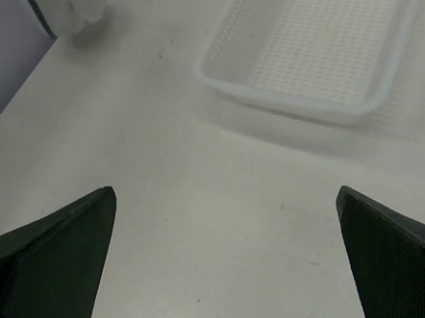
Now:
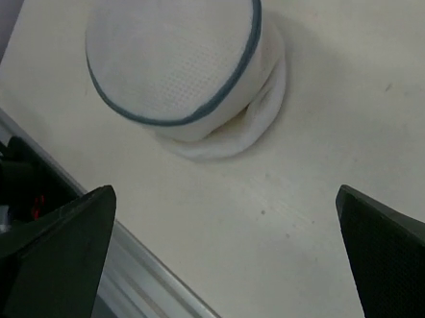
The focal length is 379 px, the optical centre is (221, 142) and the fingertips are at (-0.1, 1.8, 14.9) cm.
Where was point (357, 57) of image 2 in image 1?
[261, 186]
